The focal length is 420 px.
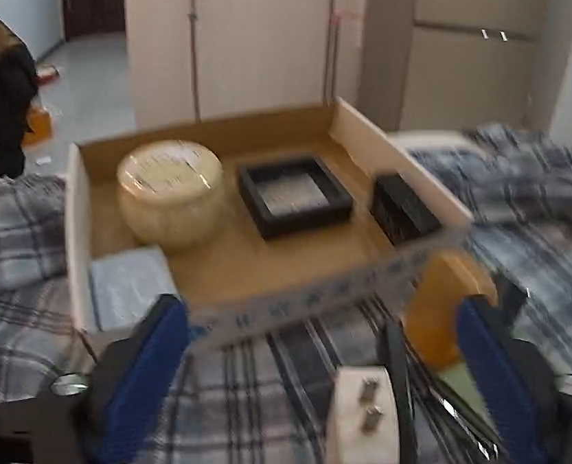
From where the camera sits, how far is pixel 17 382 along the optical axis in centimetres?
18.5

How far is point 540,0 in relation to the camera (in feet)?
3.510

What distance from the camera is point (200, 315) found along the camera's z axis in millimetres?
199

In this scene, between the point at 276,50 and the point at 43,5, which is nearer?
the point at 276,50

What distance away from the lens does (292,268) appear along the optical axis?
10.74 inches

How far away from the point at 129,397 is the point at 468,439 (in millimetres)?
175

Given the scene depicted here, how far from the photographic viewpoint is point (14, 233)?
0.856 feet

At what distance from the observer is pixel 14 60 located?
1.040 m

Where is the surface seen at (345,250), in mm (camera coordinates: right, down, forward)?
(40, 13, 287)

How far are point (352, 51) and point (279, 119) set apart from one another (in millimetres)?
1420

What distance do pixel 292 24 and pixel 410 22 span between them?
53.4 centimetres

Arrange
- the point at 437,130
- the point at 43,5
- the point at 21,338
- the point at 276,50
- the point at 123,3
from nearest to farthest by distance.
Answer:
1. the point at 21,338
2. the point at 437,130
3. the point at 276,50
4. the point at 43,5
5. the point at 123,3

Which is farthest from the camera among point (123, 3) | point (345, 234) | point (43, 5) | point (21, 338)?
point (123, 3)

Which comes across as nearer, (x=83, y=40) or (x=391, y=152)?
(x=391, y=152)

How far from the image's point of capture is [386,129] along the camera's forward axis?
144.7cm

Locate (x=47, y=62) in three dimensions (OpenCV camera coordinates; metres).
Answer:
(-2.128, -1.408, 3.054)

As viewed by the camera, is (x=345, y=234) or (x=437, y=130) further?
(x=437, y=130)

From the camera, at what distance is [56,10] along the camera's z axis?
324.8 centimetres

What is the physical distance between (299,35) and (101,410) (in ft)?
5.478

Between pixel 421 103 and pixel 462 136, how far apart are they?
0.913 meters

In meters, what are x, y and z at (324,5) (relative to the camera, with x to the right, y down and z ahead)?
(0.138, -0.873, 1.465)

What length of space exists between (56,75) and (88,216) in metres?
3.102

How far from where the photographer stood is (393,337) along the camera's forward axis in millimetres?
193
